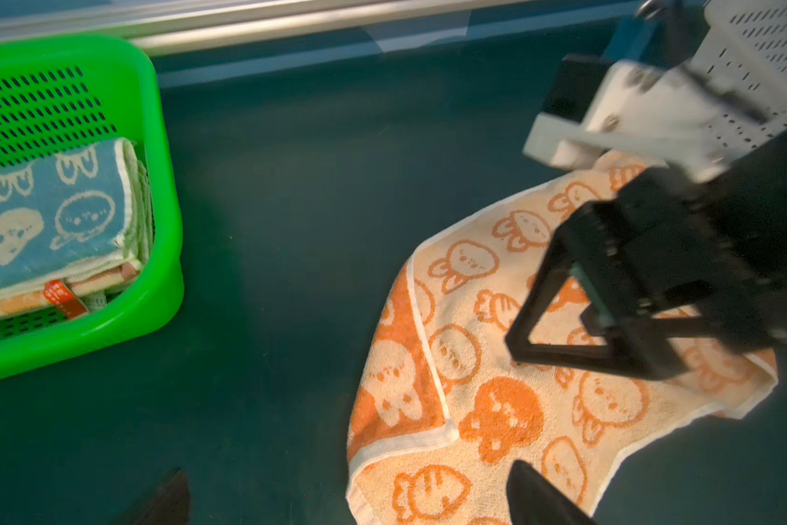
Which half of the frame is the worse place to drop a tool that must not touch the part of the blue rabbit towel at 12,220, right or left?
left
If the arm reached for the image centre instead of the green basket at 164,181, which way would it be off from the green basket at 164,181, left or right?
right
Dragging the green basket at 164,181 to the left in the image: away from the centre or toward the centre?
away from the centre
